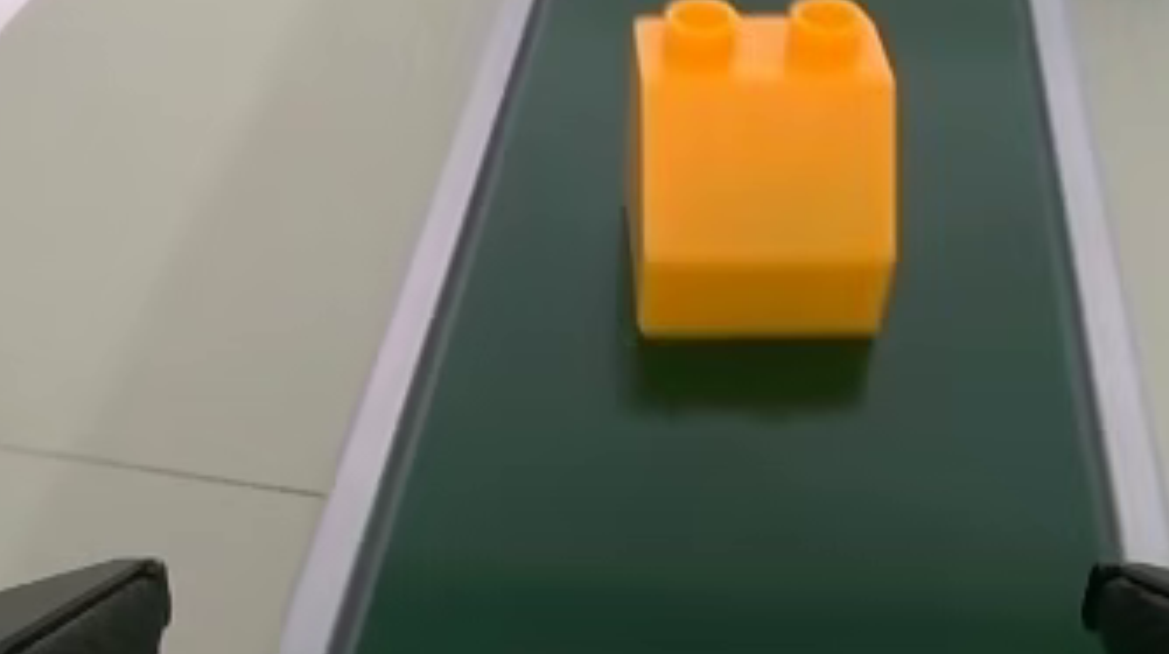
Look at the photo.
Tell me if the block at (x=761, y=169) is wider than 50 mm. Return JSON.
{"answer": false}

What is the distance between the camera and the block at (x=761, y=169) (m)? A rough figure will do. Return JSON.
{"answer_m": 0.16}

